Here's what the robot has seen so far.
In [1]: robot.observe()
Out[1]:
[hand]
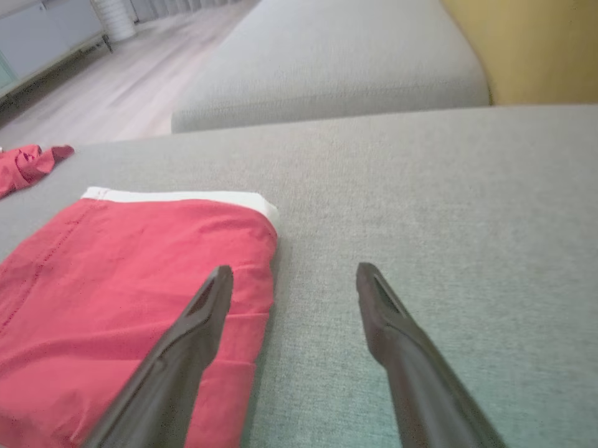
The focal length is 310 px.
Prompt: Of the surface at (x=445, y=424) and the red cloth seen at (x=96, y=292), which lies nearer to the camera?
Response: It looks like the surface at (x=445, y=424) is nearer.

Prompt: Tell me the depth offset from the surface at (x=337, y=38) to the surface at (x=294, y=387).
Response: I'd say -43.4 cm.

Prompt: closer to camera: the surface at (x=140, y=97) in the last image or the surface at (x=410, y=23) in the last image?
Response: It looks like the surface at (x=410, y=23) in the last image is nearer.

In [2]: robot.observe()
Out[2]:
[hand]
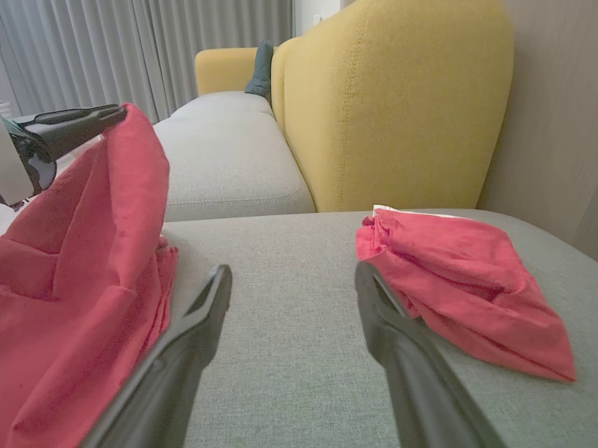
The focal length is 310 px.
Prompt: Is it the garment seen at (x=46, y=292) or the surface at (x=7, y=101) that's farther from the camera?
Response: The surface at (x=7, y=101) is the more distant one.

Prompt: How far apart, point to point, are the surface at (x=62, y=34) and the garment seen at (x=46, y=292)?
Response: My estimate is 400.1 cm.

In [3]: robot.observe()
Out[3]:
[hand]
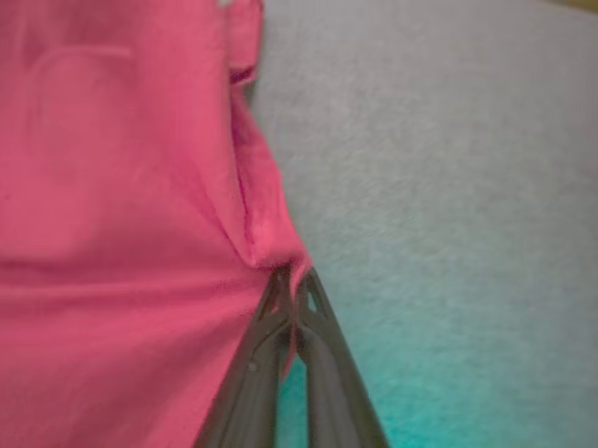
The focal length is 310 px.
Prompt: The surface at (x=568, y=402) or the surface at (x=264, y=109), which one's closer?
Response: The surface at (x=568, y=402), I think.

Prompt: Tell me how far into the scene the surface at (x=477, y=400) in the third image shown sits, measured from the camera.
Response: Looks like 9.4 cm.

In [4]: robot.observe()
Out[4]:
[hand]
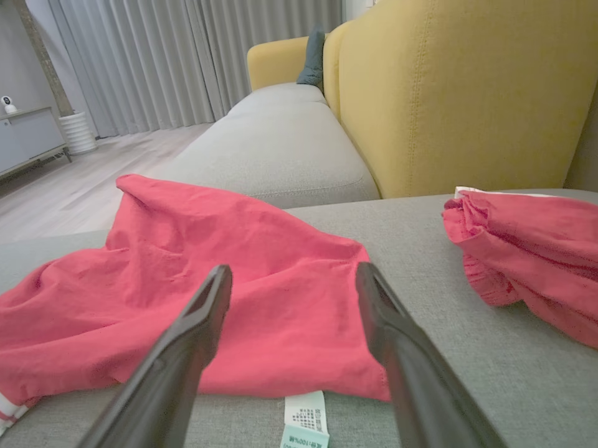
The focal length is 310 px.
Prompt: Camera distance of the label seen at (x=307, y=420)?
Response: 17.6 cm.

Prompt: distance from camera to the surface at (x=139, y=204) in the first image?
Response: 20.5 cm from the camera.

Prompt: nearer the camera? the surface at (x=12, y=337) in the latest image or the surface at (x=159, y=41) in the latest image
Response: The surface at (x=12, y=337) in the latest image is the nearer one.

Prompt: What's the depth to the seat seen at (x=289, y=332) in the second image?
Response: 23.3 cm or so.

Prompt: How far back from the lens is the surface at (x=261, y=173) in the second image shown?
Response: Depth: 69.1 cm.

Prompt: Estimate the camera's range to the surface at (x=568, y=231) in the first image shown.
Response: That's 18.7 cm.

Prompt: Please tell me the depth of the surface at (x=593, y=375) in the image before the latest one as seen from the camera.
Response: About 9.9 cm.

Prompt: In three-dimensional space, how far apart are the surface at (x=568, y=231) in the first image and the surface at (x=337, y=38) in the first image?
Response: I get 53.0 cm.

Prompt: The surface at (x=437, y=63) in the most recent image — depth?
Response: The camera is 47.4 cm from the surface at (x=437, y=63) in the most recent image.

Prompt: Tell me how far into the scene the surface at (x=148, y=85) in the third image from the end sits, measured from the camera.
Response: Roughly 335.9 cm.

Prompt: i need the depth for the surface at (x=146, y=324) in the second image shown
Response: About 22.3 cm from the camera.

